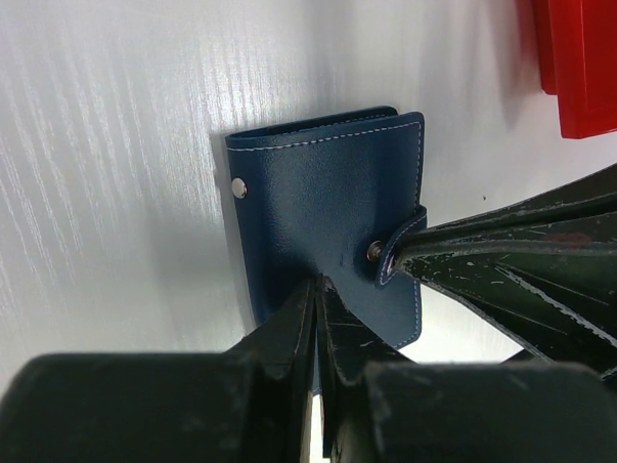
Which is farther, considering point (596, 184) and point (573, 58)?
point (573, 58)

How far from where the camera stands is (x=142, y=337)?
0.133 metres

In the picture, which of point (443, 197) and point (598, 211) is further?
point (443, 197)

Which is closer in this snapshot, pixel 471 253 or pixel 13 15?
pixel 13 15

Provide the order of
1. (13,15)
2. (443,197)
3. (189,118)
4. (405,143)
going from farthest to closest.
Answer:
(443,197), (405,143), (189,118), (13,15)

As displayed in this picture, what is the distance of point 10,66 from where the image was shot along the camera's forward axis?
96 millimetres

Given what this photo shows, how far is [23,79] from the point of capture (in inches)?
3.87

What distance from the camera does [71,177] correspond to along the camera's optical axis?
0.109 meters

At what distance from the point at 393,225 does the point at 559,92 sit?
105 millimetres

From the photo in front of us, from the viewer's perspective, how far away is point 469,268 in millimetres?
143

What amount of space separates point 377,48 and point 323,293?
9.5 centimetres

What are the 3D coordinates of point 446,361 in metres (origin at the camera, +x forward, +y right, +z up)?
(0.237, 0.083, -0.078)

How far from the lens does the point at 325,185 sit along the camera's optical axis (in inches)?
5.44

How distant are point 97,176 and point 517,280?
0.137 metres

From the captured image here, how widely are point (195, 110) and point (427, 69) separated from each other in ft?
0.330

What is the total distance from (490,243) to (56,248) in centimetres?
13.3

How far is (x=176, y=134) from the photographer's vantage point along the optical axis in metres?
0.121

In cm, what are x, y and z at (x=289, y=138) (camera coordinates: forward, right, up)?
(12.5, -0.6, 2.9)

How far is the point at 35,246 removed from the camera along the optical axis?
0.358ft

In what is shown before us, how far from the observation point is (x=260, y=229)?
0.133m

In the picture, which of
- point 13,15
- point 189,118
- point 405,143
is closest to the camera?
point 13,15

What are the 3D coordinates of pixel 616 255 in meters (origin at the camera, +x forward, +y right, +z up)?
(0.110, 0.086, -0.007)

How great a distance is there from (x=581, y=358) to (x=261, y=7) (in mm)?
161
